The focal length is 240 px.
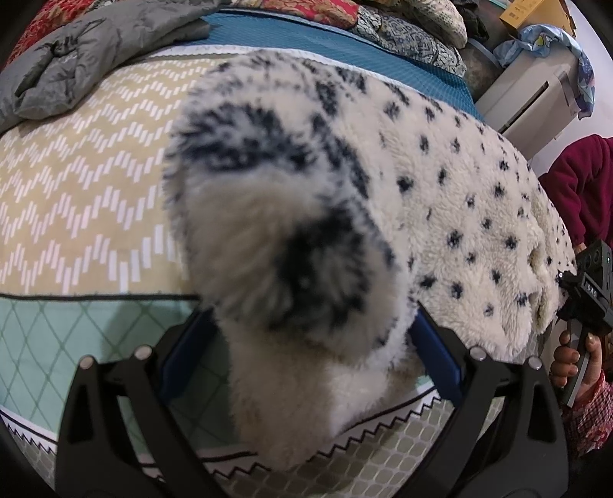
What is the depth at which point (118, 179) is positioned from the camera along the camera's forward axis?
114 millimetres

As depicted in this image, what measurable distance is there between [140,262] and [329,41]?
1.709ft

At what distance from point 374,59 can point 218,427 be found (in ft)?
1.96

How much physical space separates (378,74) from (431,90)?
201mm

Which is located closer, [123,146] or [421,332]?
[421,332]

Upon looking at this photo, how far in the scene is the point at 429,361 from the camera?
0.08 metres

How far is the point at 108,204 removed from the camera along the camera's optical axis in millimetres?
105

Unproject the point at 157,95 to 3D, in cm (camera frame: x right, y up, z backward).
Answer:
(-14.5, 14.1, -15.6)

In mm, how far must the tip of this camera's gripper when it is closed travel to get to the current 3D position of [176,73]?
272

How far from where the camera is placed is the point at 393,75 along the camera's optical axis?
14.35 inches

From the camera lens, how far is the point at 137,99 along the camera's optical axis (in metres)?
0.15

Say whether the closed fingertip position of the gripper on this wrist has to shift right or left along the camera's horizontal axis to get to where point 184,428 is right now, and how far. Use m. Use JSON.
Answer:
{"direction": "left", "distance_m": 0.058}

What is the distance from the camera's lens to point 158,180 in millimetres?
124

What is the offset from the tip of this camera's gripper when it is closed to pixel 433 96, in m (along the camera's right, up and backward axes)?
(0.273, 0.364, -0.267)

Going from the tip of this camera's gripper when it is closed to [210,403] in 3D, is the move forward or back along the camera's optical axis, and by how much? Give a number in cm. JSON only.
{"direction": "back", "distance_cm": 4.7}

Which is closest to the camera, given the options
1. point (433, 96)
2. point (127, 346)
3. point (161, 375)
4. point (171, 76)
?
point (161, 375)

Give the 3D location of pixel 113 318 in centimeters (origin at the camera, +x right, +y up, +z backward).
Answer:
(-9.7, -3.7, -8.3)

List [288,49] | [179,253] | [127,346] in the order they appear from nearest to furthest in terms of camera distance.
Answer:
[127,346]
[179,253]
[288,49]

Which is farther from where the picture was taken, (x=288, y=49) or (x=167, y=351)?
(x=288, y=49)

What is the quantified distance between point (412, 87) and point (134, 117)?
0.47 metres

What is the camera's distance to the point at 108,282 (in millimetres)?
89

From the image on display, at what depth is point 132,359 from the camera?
0.05 metres

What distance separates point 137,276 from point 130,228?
0.03 m

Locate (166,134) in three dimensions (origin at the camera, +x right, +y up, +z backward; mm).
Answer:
(-109, 83, -141)

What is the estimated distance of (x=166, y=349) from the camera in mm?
62

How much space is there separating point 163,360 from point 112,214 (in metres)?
0.10

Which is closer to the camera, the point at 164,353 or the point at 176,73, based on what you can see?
the point at 164,353
